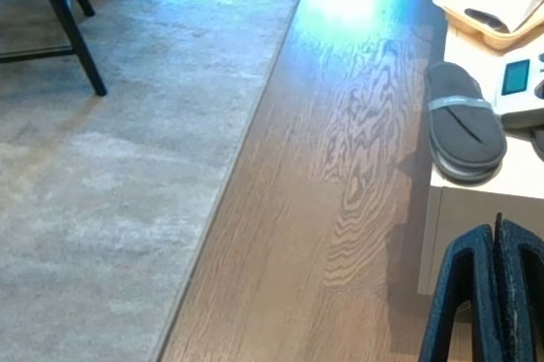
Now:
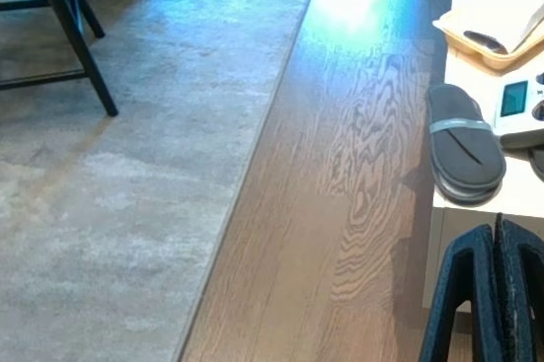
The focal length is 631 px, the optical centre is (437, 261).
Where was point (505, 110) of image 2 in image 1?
[506, 89]
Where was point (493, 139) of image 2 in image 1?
[493, 118]
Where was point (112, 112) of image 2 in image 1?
[100, 92]
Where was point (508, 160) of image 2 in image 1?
[509, 139]
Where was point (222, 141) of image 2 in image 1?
[214, 123]
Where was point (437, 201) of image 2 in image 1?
[435, 180]
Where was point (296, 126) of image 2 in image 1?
[290, 109]
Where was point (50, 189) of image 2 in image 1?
[35, 168]
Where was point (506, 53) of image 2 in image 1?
[508, 32]
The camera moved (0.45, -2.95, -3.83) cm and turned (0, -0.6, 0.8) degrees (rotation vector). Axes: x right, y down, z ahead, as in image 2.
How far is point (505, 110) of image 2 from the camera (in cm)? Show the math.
In image 1: (506, 89)
Lens distortion: small
Without the rotation = (506, 89) rotated by (0, 0.6, -0.8) degrees = (510, 88)
Shift in y = 88 - 110 = -22 px
Pixels from centre = 88 - 261 = -173 px
Depth = (focal length · move down - pixels from centre · move ahead) / shift = (631 · (-2.95) - (-173) · (-3.83)) / (-22) = (-1861.45 - 662.59) / (-22) = -2524.04 / (-22) = 114.7 cm
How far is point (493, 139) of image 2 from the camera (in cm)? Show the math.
In image 1: (493, 118)
Lens distortion: small
Without the rotation = (493, 118) rotated by (0, 0.6, -0.8) degrees = (498, 117)
Shift in y = 117 - 139 = -22 px
Pixels from centre = 117 - 261 = -144 px
Depth = (focal length · move down - pixels from centre · move ahead) / shift = (631 · (-2.95) - (-144) · (-3.83)) / (-22) = (-1861.45 - 551.52) / (-22) = -2412.97 / (-22) = 109.7 cm
